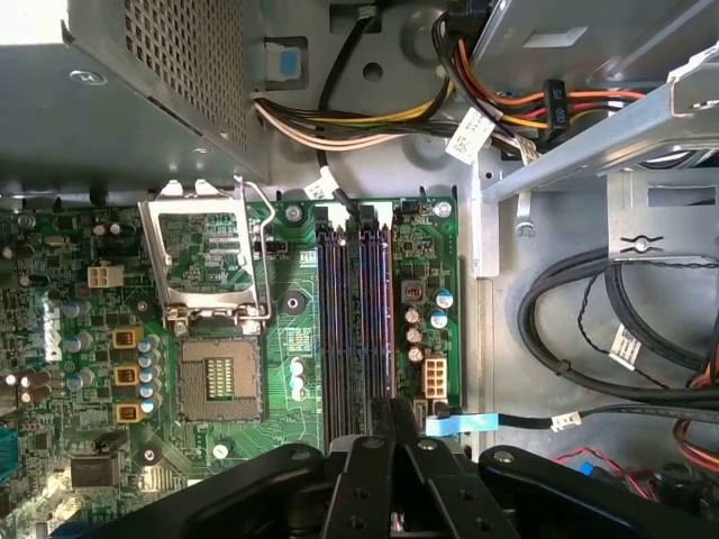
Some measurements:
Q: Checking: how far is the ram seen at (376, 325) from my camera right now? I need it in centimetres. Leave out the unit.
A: 21.0
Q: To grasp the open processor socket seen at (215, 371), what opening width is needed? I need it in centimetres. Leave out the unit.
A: 3.9
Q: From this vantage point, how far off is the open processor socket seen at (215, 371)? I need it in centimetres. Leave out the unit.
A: 21.7
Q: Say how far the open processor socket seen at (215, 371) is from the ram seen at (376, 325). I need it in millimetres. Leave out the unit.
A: 83
